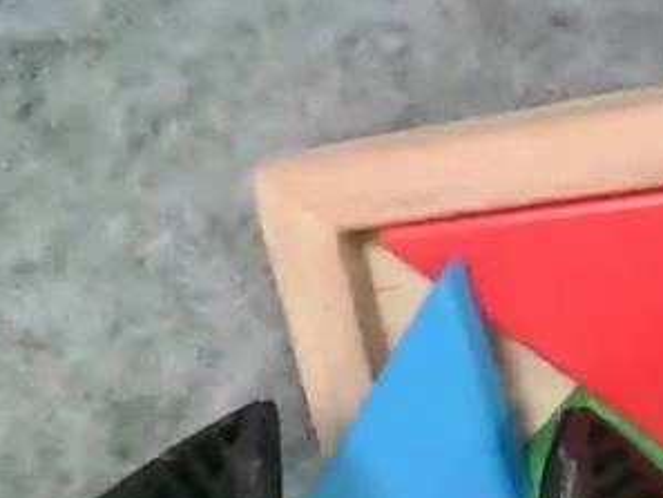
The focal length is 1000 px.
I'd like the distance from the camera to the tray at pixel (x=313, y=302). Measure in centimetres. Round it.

14 centimetres

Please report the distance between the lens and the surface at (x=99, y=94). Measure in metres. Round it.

0.14 metres

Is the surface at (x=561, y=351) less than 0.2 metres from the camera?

Yes

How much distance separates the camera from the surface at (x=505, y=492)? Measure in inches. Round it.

5 inches

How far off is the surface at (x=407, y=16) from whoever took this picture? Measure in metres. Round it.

0.13 metres

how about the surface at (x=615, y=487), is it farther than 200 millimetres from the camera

No

